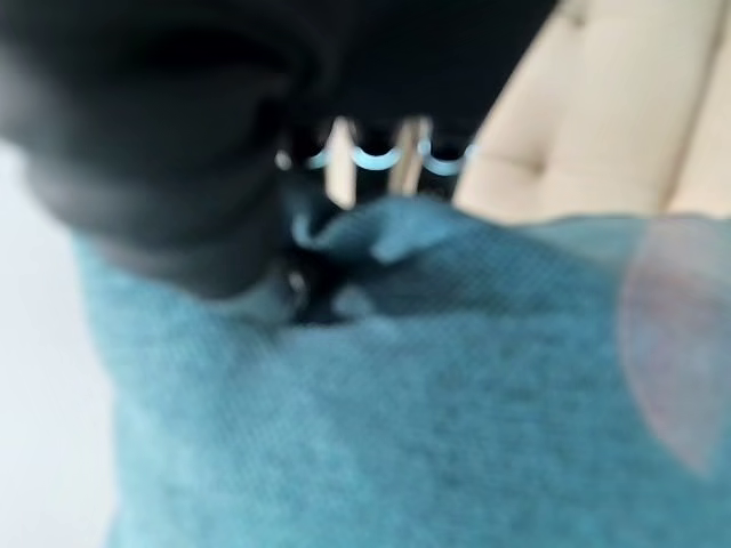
- the surface at (706, 270) observed depth: 78 millimetres
- sensor-to-surface at (62, 146) distance: 45 millimetres
- greater camera distance (the surface at (151, 134), the surface at (407, 321)): The surface at (407, 321)
- camera depth of the surface at (573, 494): 66 millimetres
- the surface at (372, 399) distance to camera: 71 millimetres
- distance from the surface at (62, 146) to the surface at (29, 31): 13 millimetres
- the surface at (29, 31) distance from lens: 36 millimetres
